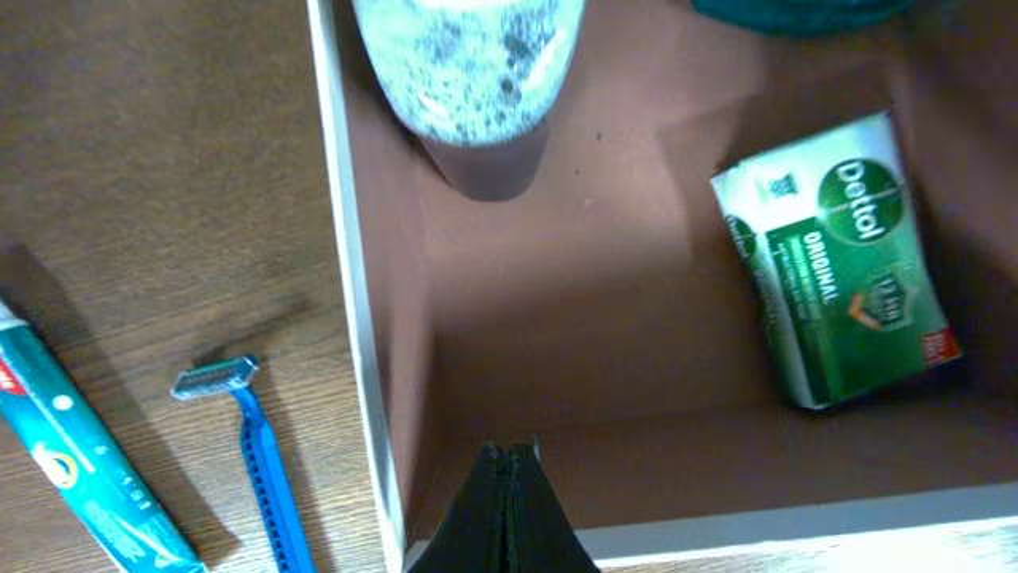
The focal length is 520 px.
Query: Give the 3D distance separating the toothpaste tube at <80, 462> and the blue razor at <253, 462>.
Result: Approximately 6.3 cm.
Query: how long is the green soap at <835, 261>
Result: I'd put the green soap at <835, 261> at 9.0 cm.
